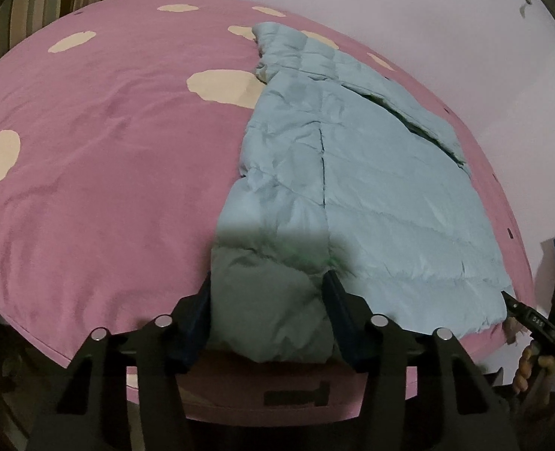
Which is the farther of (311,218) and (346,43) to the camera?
(346,43)

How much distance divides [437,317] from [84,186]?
25.8 cm

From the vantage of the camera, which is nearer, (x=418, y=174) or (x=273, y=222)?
(x=273, y=222)

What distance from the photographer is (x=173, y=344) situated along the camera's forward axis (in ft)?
0.213

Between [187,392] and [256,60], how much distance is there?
366mm

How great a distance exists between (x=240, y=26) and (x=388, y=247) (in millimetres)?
510

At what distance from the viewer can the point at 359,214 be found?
155 mm

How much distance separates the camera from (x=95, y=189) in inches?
4.28

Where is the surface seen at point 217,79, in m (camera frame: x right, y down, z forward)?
(-0.067, -0.161, 0.212)

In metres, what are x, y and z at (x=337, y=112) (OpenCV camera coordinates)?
(0.065, -0.121, 0.220)

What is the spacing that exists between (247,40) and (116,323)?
0.434 metres

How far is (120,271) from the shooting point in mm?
98

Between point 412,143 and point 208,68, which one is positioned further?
point 412,143

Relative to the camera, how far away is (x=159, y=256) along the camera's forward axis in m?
0.110

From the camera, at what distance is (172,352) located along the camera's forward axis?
6.2cm

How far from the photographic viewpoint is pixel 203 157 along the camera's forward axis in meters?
0.149

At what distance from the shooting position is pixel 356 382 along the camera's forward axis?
4.34 inches

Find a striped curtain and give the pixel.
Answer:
(48, 0)

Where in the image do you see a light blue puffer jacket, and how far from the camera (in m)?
(378, 187), 0.179 m

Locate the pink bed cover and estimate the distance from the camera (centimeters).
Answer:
[104,164], 11.7 centimeters
